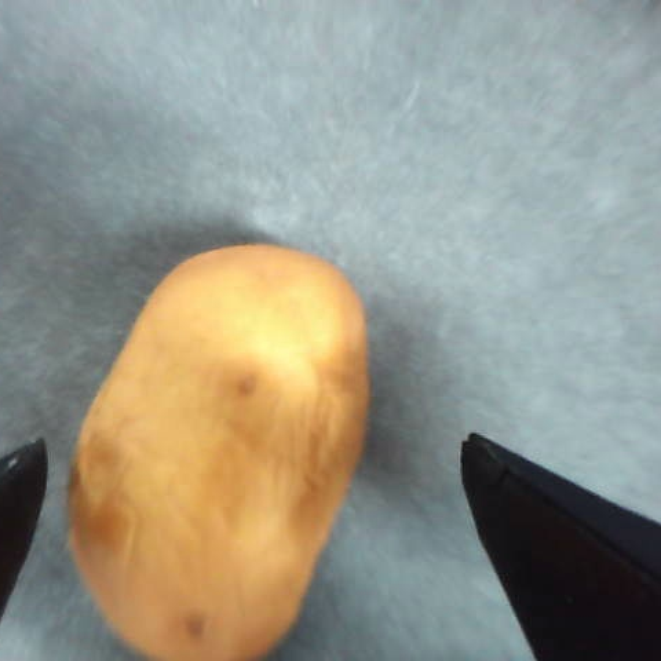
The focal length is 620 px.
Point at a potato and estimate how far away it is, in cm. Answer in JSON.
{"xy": [219, 446], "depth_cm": 12.0}
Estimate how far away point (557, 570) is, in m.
0.10
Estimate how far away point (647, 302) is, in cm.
16.6
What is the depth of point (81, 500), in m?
0.13
